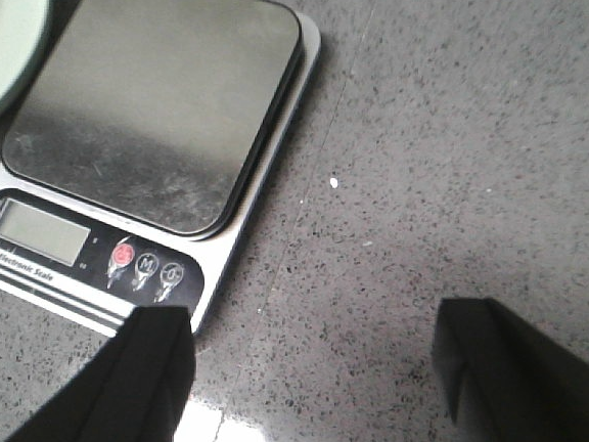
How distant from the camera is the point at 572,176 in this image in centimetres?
27.3

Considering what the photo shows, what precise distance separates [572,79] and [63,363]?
325 millimetres

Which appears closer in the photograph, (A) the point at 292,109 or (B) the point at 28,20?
(A) the point at 292,109

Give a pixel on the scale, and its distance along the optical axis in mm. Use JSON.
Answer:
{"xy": [150, 138], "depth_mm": 268}

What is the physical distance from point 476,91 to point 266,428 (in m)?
0.219

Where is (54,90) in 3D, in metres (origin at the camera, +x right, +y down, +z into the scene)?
(-0.134, -0.073, 0.283)

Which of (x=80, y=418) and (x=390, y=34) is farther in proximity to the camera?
(x=390, y=34)

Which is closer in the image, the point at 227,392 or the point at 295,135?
the point at 227,392

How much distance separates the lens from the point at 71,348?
0.912 feet

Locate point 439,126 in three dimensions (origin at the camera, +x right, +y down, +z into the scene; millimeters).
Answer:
(84, -55, 291)

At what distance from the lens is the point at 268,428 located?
0.833ft

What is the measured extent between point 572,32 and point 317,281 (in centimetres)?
21.3

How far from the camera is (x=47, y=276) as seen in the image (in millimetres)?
269

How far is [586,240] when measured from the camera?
262mm

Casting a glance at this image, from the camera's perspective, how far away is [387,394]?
252mm

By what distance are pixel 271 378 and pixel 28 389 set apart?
130mm

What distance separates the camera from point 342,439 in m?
0.249

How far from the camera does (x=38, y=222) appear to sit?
278 mm
